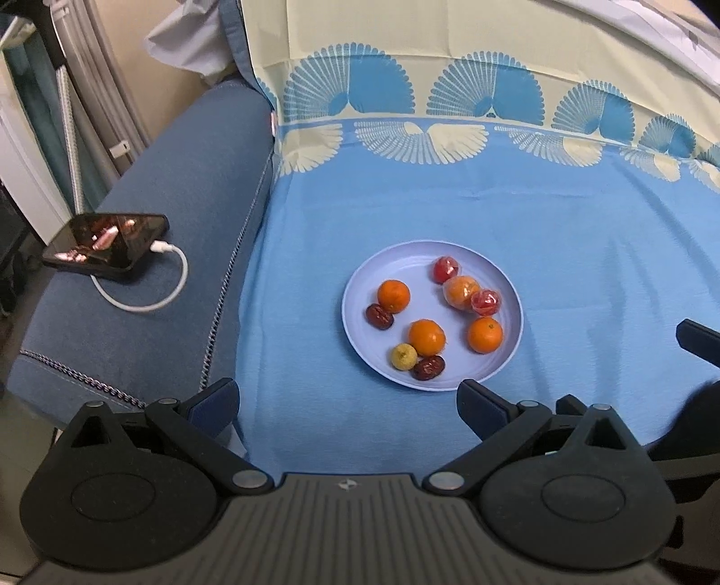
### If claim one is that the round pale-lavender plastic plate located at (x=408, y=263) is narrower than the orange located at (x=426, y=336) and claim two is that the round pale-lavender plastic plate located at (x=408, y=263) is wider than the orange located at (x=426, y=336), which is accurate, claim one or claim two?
claim two

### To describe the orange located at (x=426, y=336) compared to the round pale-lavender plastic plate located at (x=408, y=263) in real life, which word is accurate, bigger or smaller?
smaller

